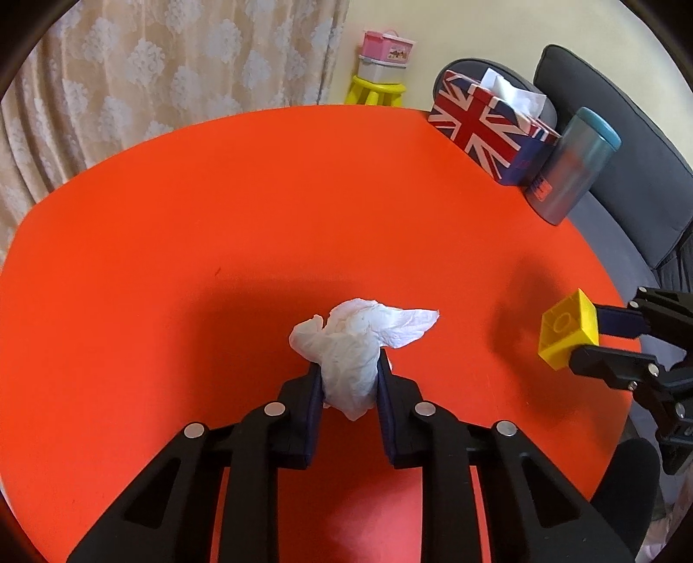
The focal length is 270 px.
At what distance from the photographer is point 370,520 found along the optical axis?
0.092 m

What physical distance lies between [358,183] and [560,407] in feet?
0.797

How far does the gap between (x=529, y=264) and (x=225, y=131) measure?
340mm

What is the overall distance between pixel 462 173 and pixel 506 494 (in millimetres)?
303

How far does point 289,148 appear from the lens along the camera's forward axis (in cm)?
22.4

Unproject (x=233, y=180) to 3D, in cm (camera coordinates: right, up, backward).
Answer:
(-9.5, 9.2, -18.9)

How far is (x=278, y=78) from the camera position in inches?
30.25

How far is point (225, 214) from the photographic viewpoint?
0.554 ft

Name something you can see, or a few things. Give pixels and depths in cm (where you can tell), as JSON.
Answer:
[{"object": "blue-grey tumbler", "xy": [572, 167]}, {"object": "Union Jack tissue box", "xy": [490, 126], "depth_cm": 24.4}, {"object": "red table", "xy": [217, 208], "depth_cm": 17.1}, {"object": "crumpled white tissue", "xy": [355, 342], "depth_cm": 10.3}]

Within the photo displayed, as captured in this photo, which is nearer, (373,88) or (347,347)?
(347,347)

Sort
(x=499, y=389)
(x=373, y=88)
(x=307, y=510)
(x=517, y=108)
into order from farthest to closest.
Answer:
(x=373, y=88) > (x=517, y=108) > (x=499, y=389) > (x=307, y=510)

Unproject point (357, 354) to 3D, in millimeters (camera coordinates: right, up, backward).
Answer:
(3, -24, -101)

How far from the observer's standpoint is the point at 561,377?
5.91 inches

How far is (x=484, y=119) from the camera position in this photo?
247mm

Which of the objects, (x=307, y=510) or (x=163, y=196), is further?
(x=163, y=196)

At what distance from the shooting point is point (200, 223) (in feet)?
0.529

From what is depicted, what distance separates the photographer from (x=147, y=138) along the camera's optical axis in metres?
0.587

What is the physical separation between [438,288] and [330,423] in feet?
0.355
